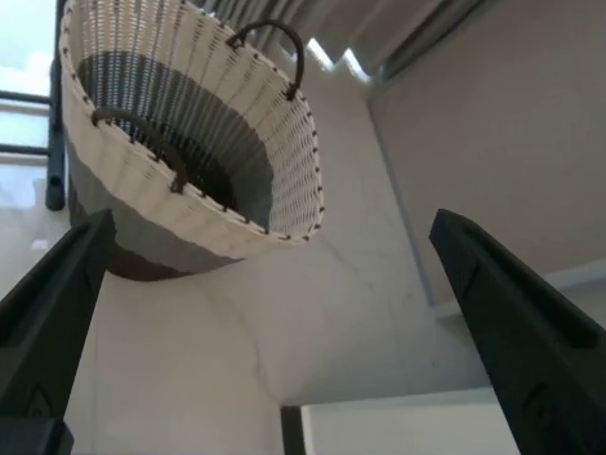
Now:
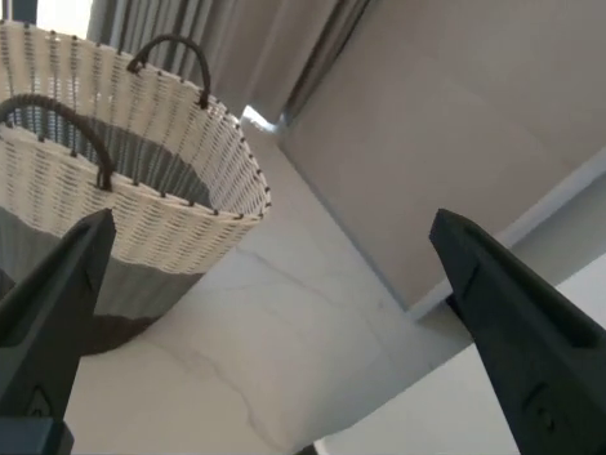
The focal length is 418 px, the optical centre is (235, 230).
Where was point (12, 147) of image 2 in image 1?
[107, 139]
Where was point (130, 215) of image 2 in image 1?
[194, 214]
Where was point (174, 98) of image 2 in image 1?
[264, 82]
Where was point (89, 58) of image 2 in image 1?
[193, 23]
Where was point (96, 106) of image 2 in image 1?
[189, 64]
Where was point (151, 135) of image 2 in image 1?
[234, 105]
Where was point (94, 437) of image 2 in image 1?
[130, 350]
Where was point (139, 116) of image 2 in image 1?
[227, 85]
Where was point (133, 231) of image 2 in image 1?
[195, 224]
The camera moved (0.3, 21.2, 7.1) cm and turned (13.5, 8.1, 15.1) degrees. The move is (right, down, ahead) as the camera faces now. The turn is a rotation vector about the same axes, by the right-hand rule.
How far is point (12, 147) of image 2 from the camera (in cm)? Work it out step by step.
Match in image 1: (107, 139)
Lens distortion: small
Without the rotation = (107, 139) rotated by (-13.5, -8.1, -15.1) degrees = (34, 281)
Disparity in y = 281 - 147 = 134 px
Pixels from centre = 281 - 230 = 51 px
Depth = (focal length * move down - pixels from centre * move ahead) / disparity = (418 * 21.2 - 51 * 7.1) / 134 = (8861.6 - 362.1) / 134 = 8499.5 / 134 = 63.4 cm
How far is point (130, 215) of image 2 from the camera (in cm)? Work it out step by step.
Match in image 1: (194, 214)
Lens distortion: small
Without the rotation = (194, 214) rotated by (-13.5, -8.1, -15.1) degrees = (142, 333)
Disparity in y = 333 - 215 = 118 px
Pixels from centre = 333 - 230 = 103 px
Depth = (focal length * move down - pixels from centre * move ahead) / disparity = (418 * 21.2 - 103 * 7.1) / 118 = (8861.6 - 731.3) / 118 = 8130.3 / 118 = 68.9 cm
